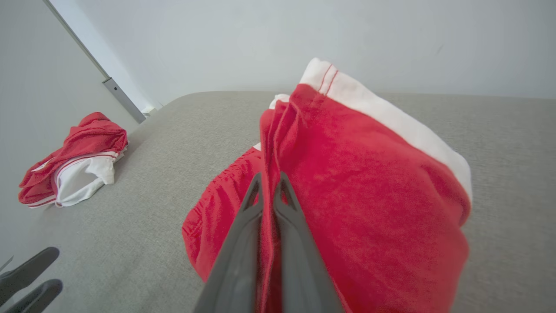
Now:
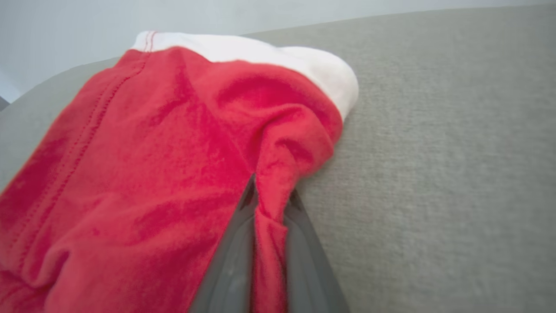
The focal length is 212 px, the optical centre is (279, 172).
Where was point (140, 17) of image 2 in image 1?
[268, 54]
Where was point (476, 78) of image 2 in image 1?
out of view
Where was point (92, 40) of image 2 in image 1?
[221, 67]
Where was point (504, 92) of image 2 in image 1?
out of view
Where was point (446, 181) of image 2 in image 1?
out of view
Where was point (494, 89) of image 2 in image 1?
out of view
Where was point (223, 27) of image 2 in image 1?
[340, 69]
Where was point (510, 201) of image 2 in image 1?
out of view
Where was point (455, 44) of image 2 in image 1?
out of view
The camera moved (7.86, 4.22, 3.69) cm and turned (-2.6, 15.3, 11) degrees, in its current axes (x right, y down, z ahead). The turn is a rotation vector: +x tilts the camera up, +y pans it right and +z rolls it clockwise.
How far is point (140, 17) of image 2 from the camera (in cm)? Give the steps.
Match in image 1: (268, 54)
Lens distortion: too large to triangulate
Depth ≈ 43.7 cm
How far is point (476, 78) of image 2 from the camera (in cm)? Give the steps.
Match in image 1: out of view, so can't triangulate
Depth ≈ 12.7 cm
